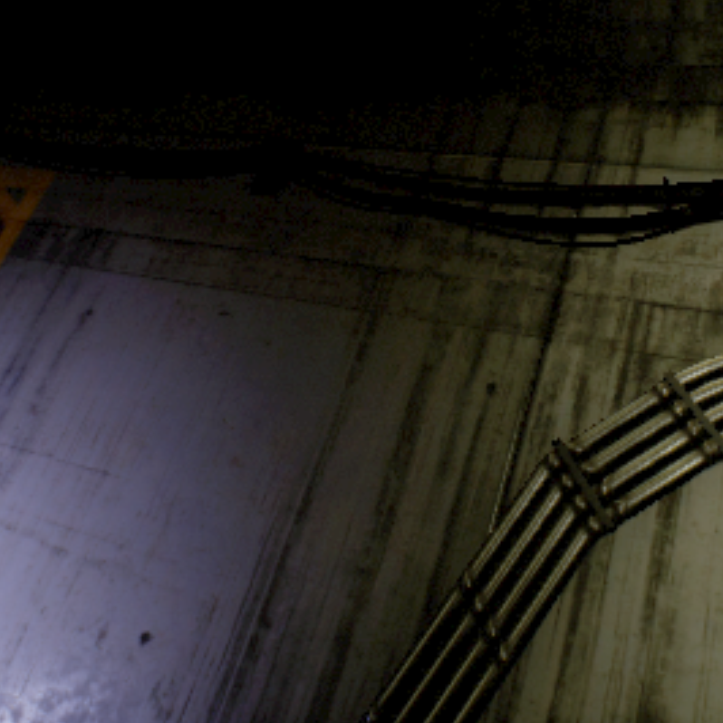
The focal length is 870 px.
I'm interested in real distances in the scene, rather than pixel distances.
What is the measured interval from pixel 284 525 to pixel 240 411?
2.34 ft

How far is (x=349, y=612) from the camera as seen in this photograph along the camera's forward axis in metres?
4.26

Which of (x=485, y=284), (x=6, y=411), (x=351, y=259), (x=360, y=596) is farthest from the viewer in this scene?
(x=6, y=411)

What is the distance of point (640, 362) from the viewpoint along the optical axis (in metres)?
4.18

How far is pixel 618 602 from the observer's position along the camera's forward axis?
3.82 metres

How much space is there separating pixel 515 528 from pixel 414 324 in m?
1.23

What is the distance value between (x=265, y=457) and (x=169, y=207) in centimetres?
203

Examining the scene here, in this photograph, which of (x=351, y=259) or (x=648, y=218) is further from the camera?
(x=351, y=259)

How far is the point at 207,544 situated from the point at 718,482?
2.49 metres

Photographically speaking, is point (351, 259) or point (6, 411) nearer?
point (351, 259)

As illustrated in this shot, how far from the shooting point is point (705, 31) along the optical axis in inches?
186

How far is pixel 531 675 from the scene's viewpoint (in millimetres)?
3849

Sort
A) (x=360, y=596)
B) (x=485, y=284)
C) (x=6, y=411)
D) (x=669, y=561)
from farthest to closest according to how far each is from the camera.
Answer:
(x=6, y=411)
(x=485, y=284)
(x=360, y=596)
(x=669, y=561)

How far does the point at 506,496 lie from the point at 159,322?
8.02 feet

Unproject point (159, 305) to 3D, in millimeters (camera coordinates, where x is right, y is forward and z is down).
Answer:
(-1233, 5498, -385)

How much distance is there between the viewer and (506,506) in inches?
164

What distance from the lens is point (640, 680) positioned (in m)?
3.68

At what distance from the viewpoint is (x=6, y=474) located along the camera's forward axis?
537 centimetres

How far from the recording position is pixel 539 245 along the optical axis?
465cm

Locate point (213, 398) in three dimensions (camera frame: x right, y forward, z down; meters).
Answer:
(-0.81, 5.05, 0.16)

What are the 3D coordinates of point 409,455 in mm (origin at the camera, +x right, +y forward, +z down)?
(250, 4454, 426)

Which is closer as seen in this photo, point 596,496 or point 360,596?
point 596,496

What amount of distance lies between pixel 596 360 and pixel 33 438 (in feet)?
10.8
